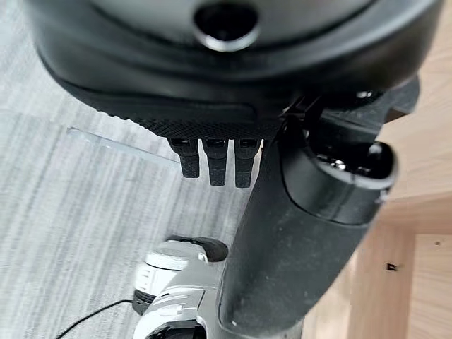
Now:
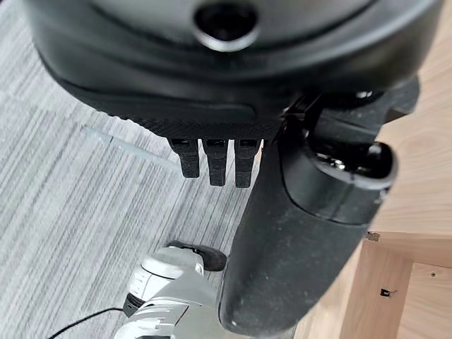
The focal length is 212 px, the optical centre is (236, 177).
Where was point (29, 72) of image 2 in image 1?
[11, 80]
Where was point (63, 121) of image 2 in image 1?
[49, 125]
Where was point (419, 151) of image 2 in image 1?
hidden
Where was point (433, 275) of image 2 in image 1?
[437, 243]
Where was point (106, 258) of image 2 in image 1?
[107, 258]
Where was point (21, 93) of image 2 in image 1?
[5, 102]
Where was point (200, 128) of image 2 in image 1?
on the gripper
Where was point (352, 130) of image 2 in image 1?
on the gripper
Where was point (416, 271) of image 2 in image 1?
[420, 243]
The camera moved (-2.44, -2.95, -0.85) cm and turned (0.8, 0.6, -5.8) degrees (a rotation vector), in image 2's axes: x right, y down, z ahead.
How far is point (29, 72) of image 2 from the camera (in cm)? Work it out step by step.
In image 1: (11, 80)
Lens distortion: too large to triangulate
Depth by eye ≈ 57.4 cm
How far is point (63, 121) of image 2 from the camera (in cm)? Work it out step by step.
In image 1: (49, 125)
Lens distortion: small
Corrected for the turn = (49, 125) rotated by (-0.8, -0.6, 5.8) degrees = (52, 109)
Disparity in y = 109 - 121 = -12 px
Pixels from centre = 109 - 177 = -68 px
Depth = (focal length × move down - pixels from centre × move ahead) / disparity = (212 × (-2.95) - (-68) × (-0.85)) / (-12) = (-625.4 - 57.8) / (-12) = -683.2 / (-12) = 56.9 cm
